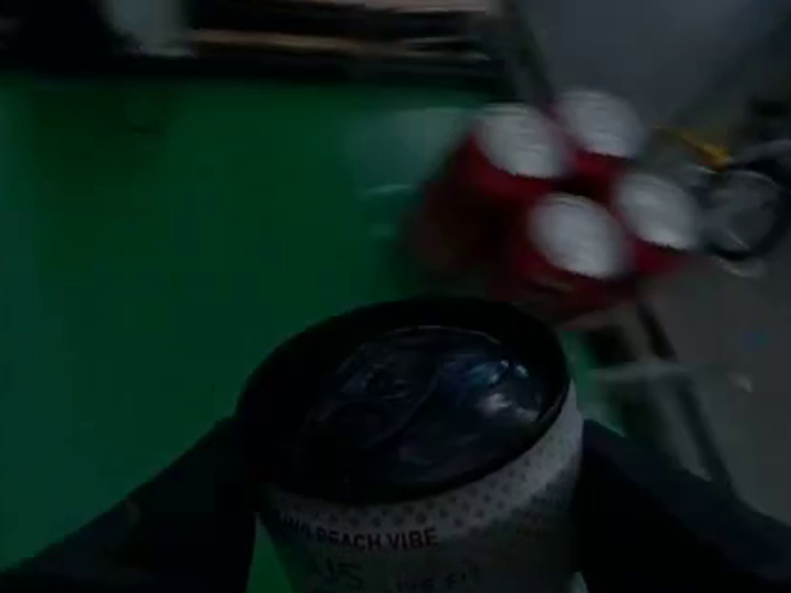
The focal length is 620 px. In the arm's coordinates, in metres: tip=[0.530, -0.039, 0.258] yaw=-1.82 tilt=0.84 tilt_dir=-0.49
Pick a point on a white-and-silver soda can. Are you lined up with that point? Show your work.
White-and-silver soda can: pixel (420, 499)
Spot straight below the gripper: (398, 445)
Gap right in the picture ~ -0.006 m (measured in the arm's xy plane; from this camera angle, the point appears right of the landing spot)
Gap up in the picture ~ -0.015 m
Picture right, in the arm's axes = (cos(yaw), sin(yaw)) = (cos(-1.82), sin(-1.82)) = (-0.247, -0.969)
Picture up, in the arm's axes = (-sin(yaw), cos(yaw)) = (0.969, -0.247)
Move = gap right * picture right + gap up * picture up = -0.006 * (-0.247, -0.969) + (-0.015) * (0.969, -0.247) = (-0.013, 0.010) m
Goal = tip + move = (0.530, -0.039) + (-0.013, 0.010) = (0.517, -0.029) m
Length of the move = sqrt((-0.013)**2 + 0.010**2) = 0.016 m
Lined up (within 0.02 m)? 0.016 < 0.02, so yes
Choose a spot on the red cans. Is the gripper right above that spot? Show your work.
Red cans: pixel (564, 208)
Spot straight below the gripper: (398, 445)
Gap right in the picture ~ 0.157 m
Gap up in the picture ~ 0.189 m
Picture right, in the arm's axes = (cos(yaw), sin(yaw)) = (cos(-1.82), sin(-1.82)) = (-0.247, -0.969)
Picture up, in the arm's axes = (-sin(yaw), cos(yaw)) = (0.969, -0.247)
Move = gap right * picture right + gap up * picture up = 0.157 * (-0.247, -0.969) + 0.189 * (0.969, -0.247) = (0.144, -0.199) m
Goal = tip + move = (0.530, -0.039) + (0.144, -0.199) = (0.674, -0.238) m
Length of the move = sqrt(0.144**2 + (-0.199)**2) = 0.246 m
Lined up (within 0.02 m)? 0.246 >= 0.02, so no
